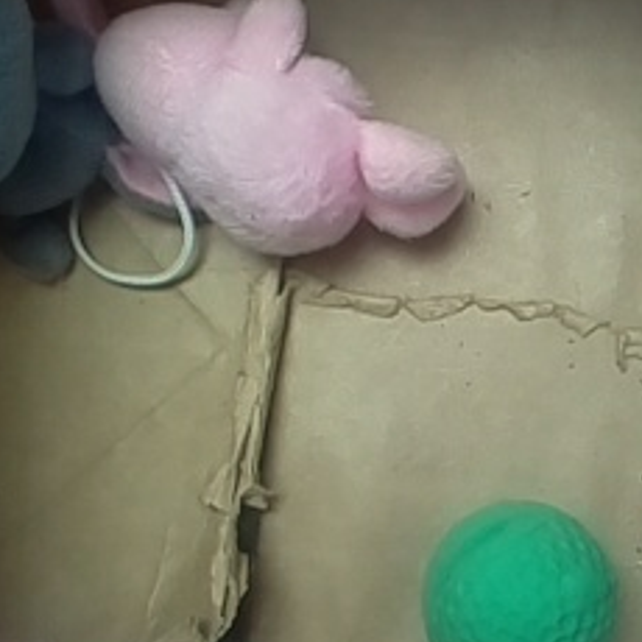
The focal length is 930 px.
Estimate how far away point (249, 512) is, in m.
0.219
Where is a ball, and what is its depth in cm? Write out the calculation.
Position in the image: (523, 590)
Edge pixels: (425, 601), (615, 601)
Apparent span = 615 - 425 = 190 px
Physical span ≈ 4.0 cm
Distance from the camera = focal length · physical span / apparent span = 930 · 4.0 / 190 = 19.6 cm
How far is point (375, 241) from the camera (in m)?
0.221
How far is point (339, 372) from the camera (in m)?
0.221
